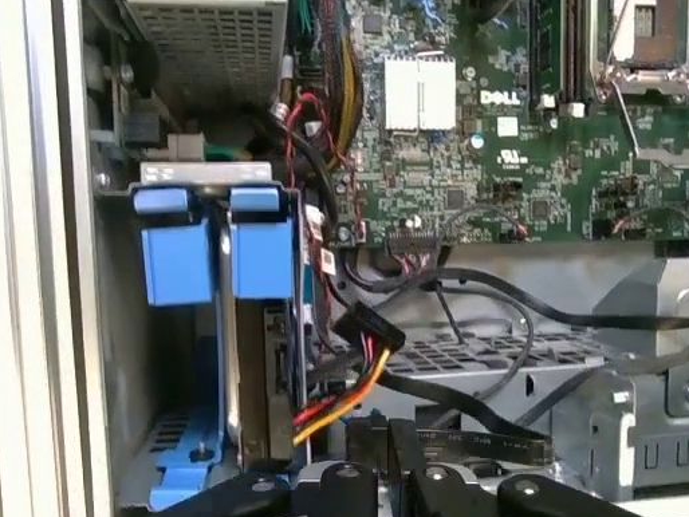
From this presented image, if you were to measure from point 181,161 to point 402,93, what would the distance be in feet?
0.495

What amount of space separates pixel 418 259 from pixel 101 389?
0.207 meters

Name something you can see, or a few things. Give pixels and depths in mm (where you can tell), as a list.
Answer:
- perforated grey bracket (662,398): 277 mm
- flat black disk wire (459,401)

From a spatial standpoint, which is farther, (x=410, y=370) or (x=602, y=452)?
(x=410, y=370)

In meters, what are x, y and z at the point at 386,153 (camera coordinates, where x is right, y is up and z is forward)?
(0.026, 0.064, 0.329)

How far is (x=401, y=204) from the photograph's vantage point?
332 millimetres

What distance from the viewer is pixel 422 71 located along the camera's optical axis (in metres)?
0.325

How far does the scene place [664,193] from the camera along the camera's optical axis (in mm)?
360

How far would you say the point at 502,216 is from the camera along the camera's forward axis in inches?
13.52

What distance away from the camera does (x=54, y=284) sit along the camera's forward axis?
326mm

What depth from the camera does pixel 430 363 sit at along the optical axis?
28.1 cm

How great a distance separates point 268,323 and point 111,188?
0.073 metres

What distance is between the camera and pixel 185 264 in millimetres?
182

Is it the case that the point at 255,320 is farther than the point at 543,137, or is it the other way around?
the point at 543,137

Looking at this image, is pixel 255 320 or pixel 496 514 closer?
pixel 496 514

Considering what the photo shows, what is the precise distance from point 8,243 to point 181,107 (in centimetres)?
14.5

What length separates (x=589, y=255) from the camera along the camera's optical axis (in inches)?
14.42

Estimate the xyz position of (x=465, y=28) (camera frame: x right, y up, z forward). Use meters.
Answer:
(0.075, 0.142, 0.334)
